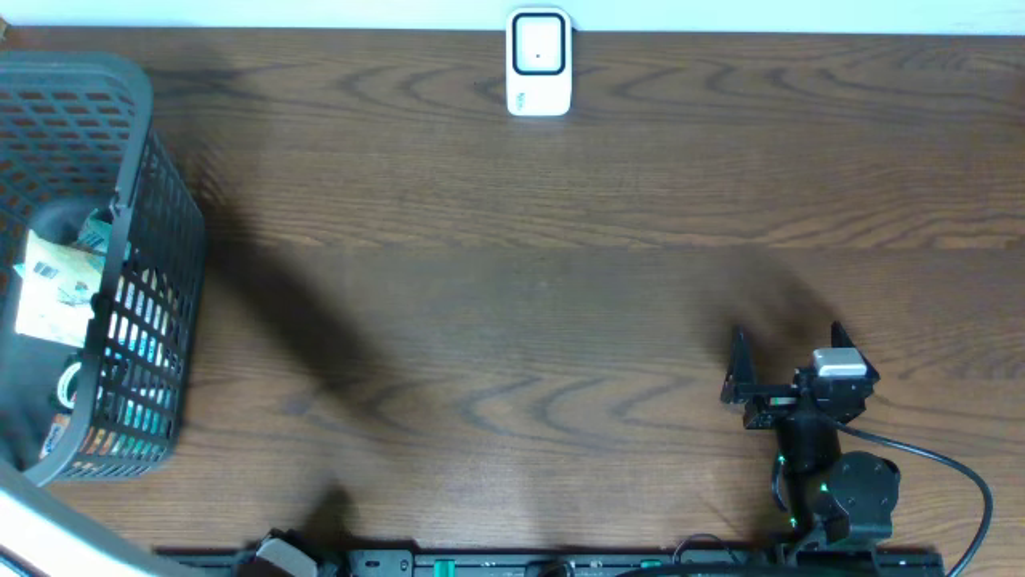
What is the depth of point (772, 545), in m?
0.719
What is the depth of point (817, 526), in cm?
64.6
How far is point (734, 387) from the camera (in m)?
0.707
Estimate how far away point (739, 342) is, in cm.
74.2
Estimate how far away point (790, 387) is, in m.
0.699
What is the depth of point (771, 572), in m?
0.699
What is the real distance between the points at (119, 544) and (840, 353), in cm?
66.3
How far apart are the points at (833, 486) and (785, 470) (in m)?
0.102
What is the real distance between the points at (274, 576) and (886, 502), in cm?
46.9
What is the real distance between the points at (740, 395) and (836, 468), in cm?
12.9
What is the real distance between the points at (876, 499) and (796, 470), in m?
0.097
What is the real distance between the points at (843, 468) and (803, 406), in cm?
9.9
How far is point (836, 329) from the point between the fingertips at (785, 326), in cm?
4.9
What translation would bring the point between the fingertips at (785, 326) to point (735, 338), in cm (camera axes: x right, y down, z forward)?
-5.3, 1.3, -0.3
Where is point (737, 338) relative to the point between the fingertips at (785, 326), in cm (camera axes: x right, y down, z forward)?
-5.4, 1.3, -1.2
